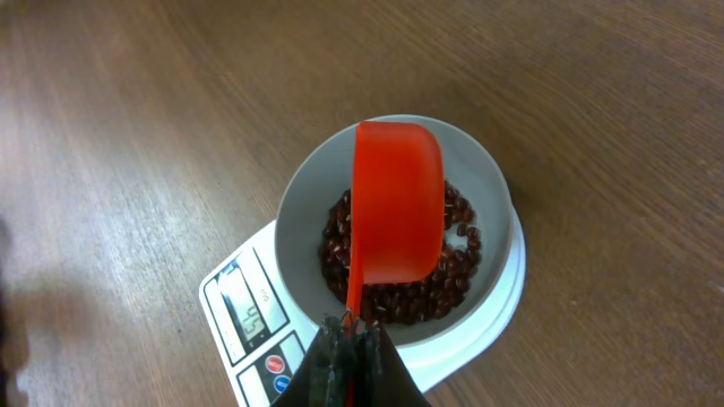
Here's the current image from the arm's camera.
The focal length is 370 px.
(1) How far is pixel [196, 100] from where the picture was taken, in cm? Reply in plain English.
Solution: In this image, the depth of pixel [196, 100] is roughly 39.5 cm.
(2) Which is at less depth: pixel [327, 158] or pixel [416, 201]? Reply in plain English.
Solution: Checking pixel [327, 158] against pixel [416, 201], the one with less depth is pixel [416, 201].
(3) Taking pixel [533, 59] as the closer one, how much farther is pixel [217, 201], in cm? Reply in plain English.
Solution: The extra depth of pixel [217, 201] over pixel [533, 59] is 4.6 cm.
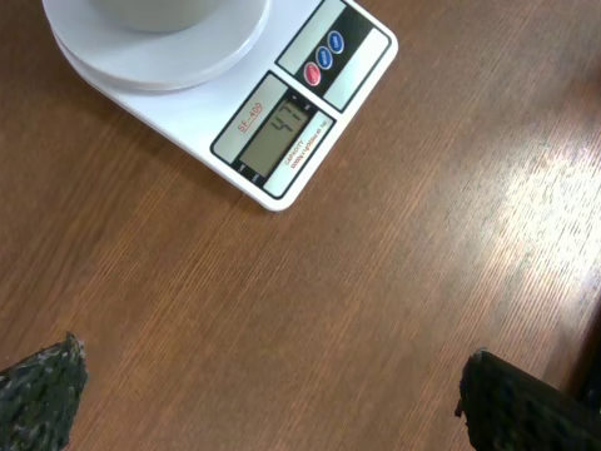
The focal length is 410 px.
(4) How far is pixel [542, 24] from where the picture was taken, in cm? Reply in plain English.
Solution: In this image, the depth of pixel [542, 24] is roughly 32.1 cm.
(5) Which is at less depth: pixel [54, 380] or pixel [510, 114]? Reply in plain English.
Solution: Checking pixel [54, 380] against pixel [510, 114], the one with less depth is pixel [54, 380].
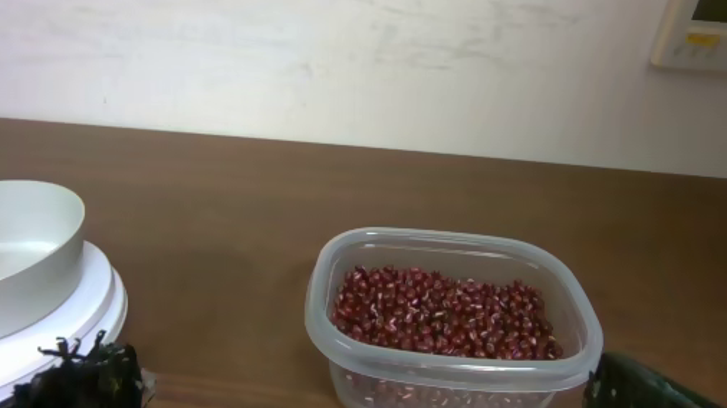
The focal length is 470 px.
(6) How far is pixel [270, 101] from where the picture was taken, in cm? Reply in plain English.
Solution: In this image, the depth of pixel [270, 101] is roughly 60.7 cm.
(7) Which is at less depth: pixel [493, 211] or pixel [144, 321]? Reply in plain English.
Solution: Checking pixel [493, 211] against pixel [144, 321], the one with less depth is pixel [144, 321].
